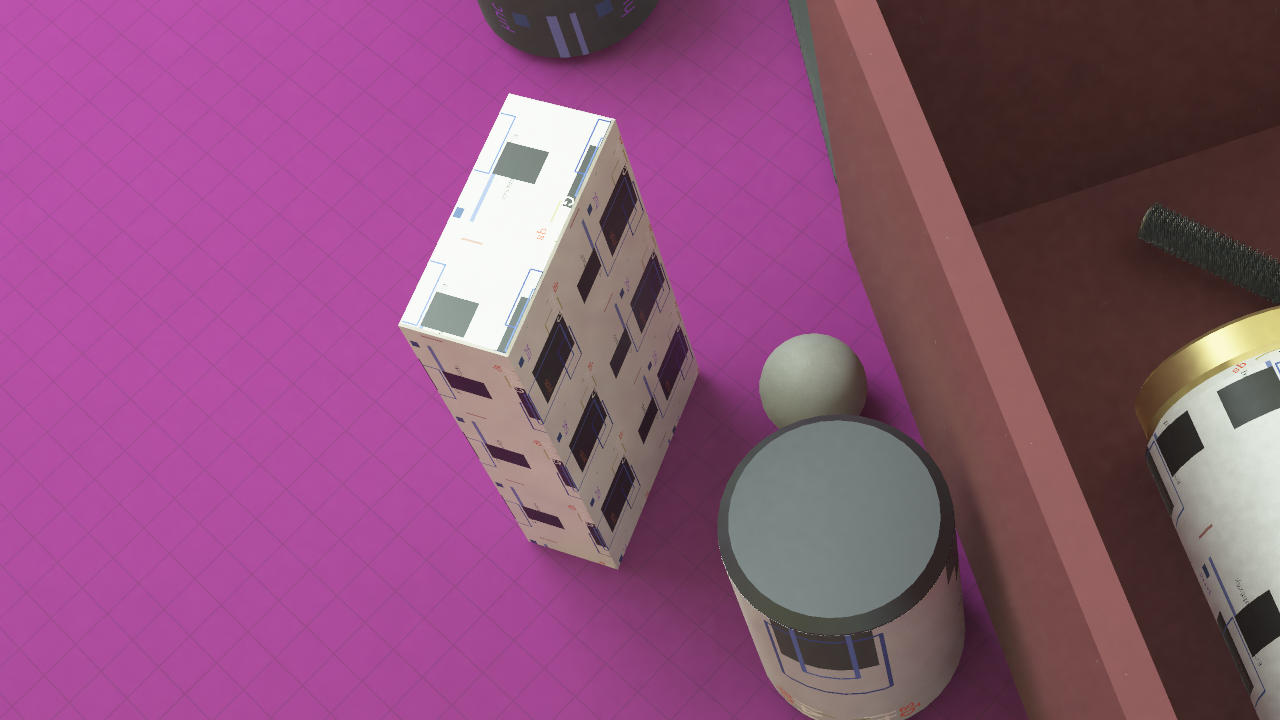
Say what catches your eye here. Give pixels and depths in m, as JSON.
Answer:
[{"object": "box", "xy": [556, 329], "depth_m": 0.632}, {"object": "can", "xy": [846, 567], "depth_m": 0.626}]

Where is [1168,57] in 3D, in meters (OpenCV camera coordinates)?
(0.188, -0.108, 0.727)

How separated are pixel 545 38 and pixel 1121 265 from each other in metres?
0.253

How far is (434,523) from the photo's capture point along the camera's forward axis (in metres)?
0.780

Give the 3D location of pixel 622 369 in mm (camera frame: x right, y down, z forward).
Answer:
(-6, 3, 702)

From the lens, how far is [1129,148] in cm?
77.4

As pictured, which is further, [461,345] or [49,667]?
[49,667]

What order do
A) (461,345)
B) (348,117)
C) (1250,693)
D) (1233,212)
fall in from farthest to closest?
(348,117) > (1233,212) > (1250,693) > (461,345)

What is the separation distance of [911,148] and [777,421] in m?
0.206

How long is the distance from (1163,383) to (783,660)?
0.514 feet

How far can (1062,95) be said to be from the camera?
0.729m

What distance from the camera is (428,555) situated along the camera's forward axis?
0.774 meters

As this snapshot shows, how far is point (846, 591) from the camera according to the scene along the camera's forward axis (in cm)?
62.3

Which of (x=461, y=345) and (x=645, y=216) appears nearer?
(x=461, y=345)

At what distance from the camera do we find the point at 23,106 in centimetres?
90.6

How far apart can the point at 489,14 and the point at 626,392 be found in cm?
22.1

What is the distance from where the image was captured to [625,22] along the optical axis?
85.1 cm

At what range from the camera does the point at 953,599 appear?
66.1 cm
